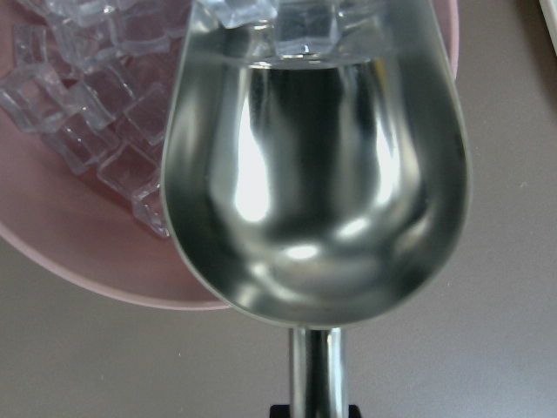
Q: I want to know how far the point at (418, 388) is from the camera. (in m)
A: It's roughly 0.294 m from the lens.
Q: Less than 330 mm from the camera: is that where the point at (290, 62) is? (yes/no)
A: yes
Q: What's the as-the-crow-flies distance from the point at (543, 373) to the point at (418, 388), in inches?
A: About 4.1 in, straight-line.
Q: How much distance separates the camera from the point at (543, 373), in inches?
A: That's 12.1 in.
